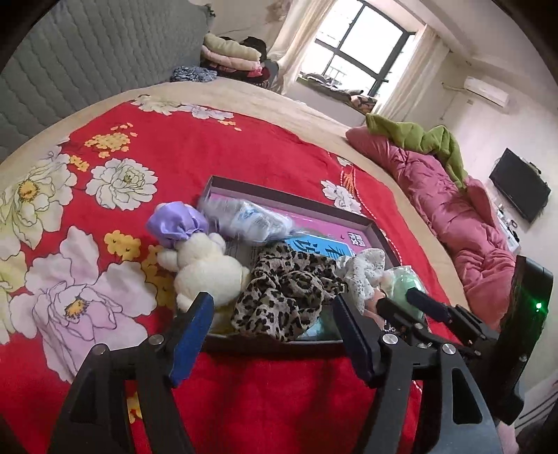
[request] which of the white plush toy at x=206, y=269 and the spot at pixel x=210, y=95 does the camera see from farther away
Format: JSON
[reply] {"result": "spot at pixel x=210, y=95"}
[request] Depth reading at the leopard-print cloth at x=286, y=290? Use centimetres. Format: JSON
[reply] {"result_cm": 15.4}
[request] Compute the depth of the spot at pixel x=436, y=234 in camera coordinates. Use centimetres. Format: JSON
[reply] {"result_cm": 67.3}
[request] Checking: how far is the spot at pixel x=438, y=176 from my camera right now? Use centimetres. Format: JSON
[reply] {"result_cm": 76.4}
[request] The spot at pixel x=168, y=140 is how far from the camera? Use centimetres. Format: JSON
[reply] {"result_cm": 33.4}
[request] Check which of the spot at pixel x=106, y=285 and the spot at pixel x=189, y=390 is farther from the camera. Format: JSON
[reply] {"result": "spot at pixel x=106, y=285"}
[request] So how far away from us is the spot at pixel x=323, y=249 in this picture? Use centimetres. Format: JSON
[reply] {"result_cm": 30.7}
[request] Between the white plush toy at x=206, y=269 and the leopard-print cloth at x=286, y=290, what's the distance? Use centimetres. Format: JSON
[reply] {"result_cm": 6.0}
